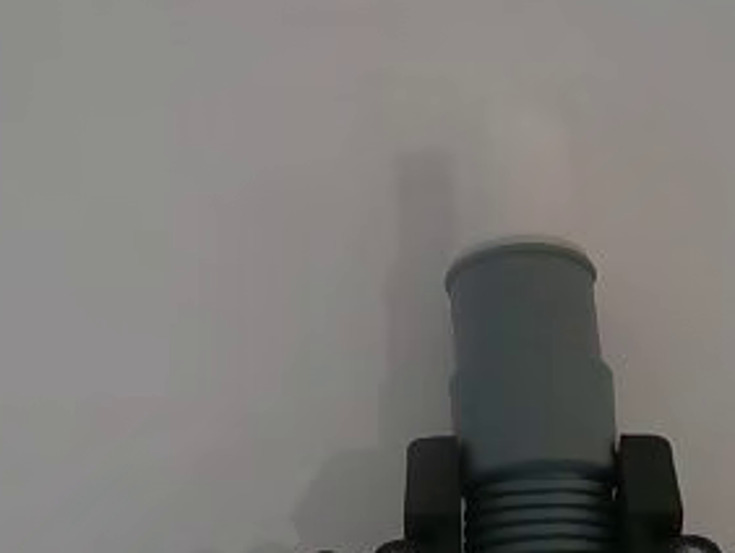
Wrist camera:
Question: Depth comparison between the surface at (327, 157) and the surface at (519, 463): which is farther?
(1) the surface at (327, 157)
(2) the surface at (519, 463)
Answer: 1

Question: Quick one: depth of the surface at (413, 129)?
(1) 20.8 cm
(2) 7.7 cm
(3) 12.7 cm
(4) 34.2 cm
Answer: 1

Question: Report the depth value at the surface at (572, 452).
(1) 9.2 cm
(2) 15.9 cm
Answer: 2

Question: In three-dimensional space, how far apart are the surface at (413, 129) and the surface at (170, 541)?
(1) 3.3 cm
(2) 9.1 cm
(3) 5.5 cm
Answer: 2

Question: Which one is deeper in the image, the surface at (546, 256) or the surface at (243, 121)?
(1) the surface at (546, 256)
(2) the surface at (243, 121)
Answer: 2

